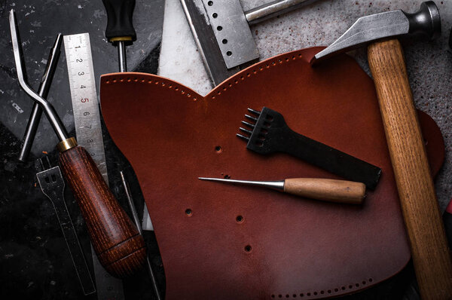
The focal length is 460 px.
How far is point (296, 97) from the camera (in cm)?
35.5
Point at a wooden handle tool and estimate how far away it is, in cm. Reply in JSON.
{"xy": [90, 191], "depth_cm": 33.7}
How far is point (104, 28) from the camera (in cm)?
38.4
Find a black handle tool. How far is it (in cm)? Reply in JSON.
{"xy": [304, 148], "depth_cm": 34.8}
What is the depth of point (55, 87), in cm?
38.3
